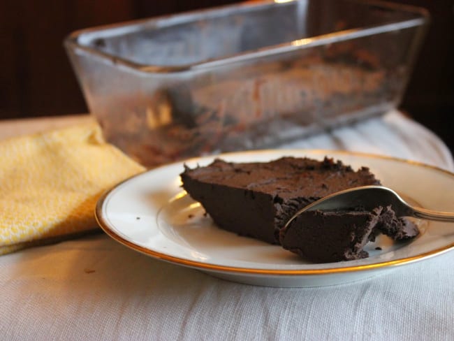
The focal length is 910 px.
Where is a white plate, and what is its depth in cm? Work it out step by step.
Pixel: (258, 261)
Endpoints: (101, 225), (453, 225)
Apparent size = 453 - 101 = 352 px
Real size ~ 17.4 cm
Depth = focal length * real size / apparent size = 910 * 17.4 / 352 = 45.0 cm
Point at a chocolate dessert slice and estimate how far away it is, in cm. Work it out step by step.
Pixel: (267, 191)
Endpoints: (195, 200), (374, 177)
Apparent size = sqrt((374 - 195)**2 + (200 - 177)**2) = 180 px
Real size ~ 9.1 cm
Depth = focal length * real size / apparent size = 910 * 9.1 / 180 = 46.0 cm
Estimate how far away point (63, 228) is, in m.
0.469
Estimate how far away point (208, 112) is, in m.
0.593
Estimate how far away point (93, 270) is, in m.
0.439
